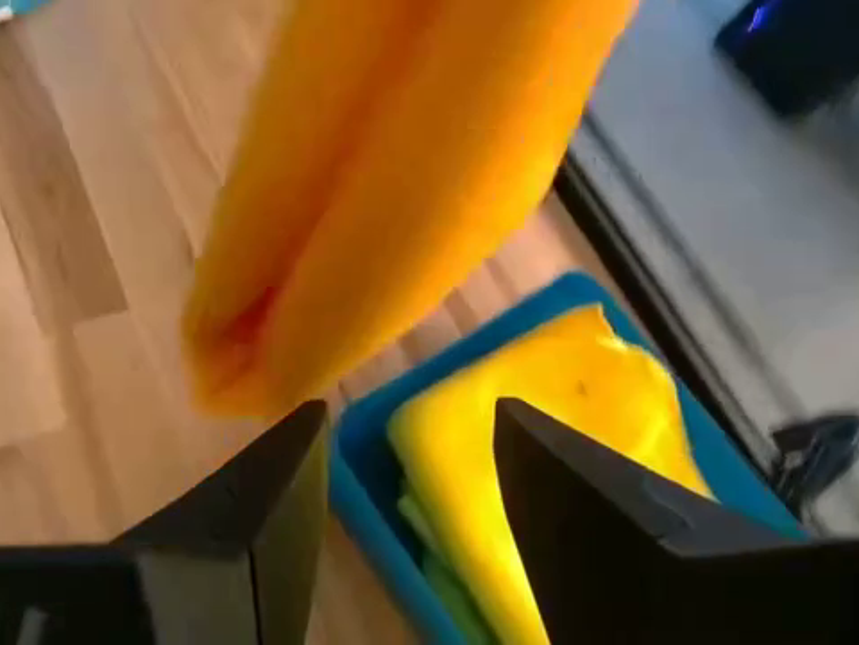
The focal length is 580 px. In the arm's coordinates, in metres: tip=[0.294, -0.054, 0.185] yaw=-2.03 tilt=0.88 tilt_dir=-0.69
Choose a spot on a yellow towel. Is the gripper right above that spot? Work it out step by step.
Yellow towel: pixel (471, 438)
Spot straight below the gripper: (270, 551)
Gap right in the image ~ 0.082 m
Gap up in the image ~ 0.045 m
Image right, in the arm's axes = (cos(yaw), sin(yaw)) = (cos(-2.03), sin(-2.03)) = (-0.443, -0.896)
Image up, in the arm's axes = (-sin(yaw), cos(yaw)) = (0.896, -0.443)
Move = gap right * image right + gap up * image up = 0.082 * (-0.443, -0.896) + 0.045 * (0.896, -0.443) = (0.004, -0.093) m
Target = tip + move = (0.294, -0.054) + (0.004, -0.093) = (0.298, -0.147) m
Length of the move = sqrt(0.004**2 + (-0.093)**2) = 0.093 m
Lined up (within 0.02 m)? 0.093 >= 0.02, so no
